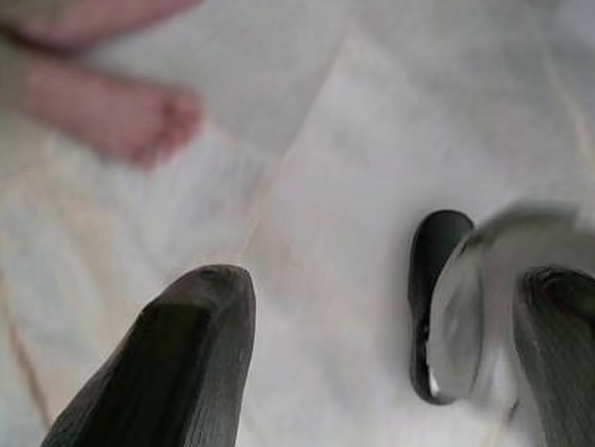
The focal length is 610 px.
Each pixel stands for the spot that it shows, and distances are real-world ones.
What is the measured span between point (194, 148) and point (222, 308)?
2.082 feet

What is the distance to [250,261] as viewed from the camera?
67.1 cm

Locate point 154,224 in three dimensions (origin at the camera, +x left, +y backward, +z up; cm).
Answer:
(16.1, -69.4, -0.1)

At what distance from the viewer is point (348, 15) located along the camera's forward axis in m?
0.69

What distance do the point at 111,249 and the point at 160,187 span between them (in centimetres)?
9.0

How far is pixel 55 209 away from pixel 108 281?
4.36 inches

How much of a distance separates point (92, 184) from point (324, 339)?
1.066 ft

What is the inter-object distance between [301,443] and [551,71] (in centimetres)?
49.0

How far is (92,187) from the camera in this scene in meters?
0.72

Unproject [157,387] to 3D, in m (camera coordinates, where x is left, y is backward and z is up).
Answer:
(0.015, -0.065, -0.018)

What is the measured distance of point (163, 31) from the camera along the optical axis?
2.369 ft

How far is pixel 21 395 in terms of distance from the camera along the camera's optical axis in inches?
27.64

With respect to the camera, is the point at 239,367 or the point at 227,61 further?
the point at 227,61

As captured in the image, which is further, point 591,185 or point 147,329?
point 591,185

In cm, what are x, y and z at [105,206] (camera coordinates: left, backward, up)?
(22.0, -70.9, 2.0)

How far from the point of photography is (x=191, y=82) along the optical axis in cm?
70.9

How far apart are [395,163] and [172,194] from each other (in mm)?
255

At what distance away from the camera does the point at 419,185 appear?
25.71 inches

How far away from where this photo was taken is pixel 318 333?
2.128 ft

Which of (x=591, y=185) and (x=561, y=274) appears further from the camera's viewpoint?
(x=591, y=185)

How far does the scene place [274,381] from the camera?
64.9cm
